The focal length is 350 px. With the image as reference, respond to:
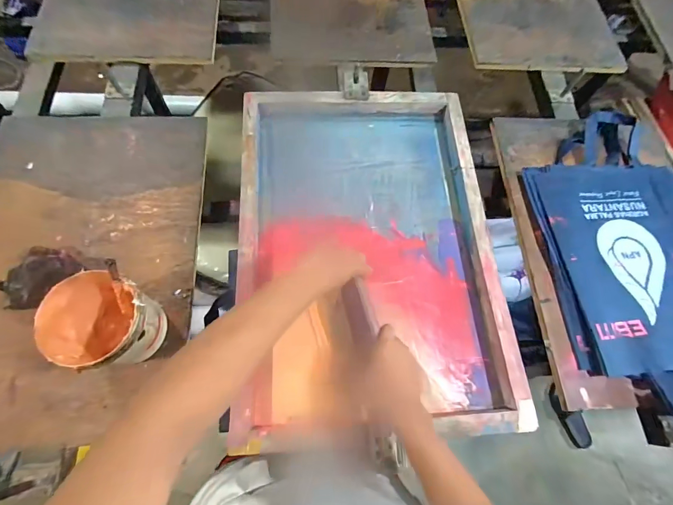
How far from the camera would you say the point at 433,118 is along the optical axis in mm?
753

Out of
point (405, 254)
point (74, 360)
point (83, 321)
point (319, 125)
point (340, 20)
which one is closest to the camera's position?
point (74, 360)

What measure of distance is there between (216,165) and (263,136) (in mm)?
913

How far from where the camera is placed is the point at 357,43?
898 millimetres

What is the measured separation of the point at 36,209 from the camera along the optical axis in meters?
0.646

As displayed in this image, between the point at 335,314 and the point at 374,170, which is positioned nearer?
the point at 335,314

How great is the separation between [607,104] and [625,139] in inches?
57.12

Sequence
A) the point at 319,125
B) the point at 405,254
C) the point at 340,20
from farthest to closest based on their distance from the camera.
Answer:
the point at 340,20 > the point at 319,125 > the point at 405,254

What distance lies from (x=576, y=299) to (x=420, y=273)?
0.423 meters

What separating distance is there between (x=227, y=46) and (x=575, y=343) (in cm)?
223.6

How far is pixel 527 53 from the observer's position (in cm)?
86.2

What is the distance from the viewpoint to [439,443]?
1.315 feet

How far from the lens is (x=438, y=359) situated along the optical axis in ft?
1.895

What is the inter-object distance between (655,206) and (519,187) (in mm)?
276

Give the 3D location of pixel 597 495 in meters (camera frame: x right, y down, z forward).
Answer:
(1.014, 0.946, 1.347)

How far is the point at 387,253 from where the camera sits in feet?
2.107

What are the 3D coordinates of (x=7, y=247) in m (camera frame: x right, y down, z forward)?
(-0.579, -0.009, 0.609)

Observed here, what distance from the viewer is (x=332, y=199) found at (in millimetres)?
691

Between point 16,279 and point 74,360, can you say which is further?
point 16,279

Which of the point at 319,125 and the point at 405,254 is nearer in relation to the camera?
the point at 405,254

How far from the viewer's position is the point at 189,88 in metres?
1.848

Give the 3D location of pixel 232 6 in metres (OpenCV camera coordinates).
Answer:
(-0.594, -1.400, 1.969)

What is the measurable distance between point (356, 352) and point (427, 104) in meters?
0.551
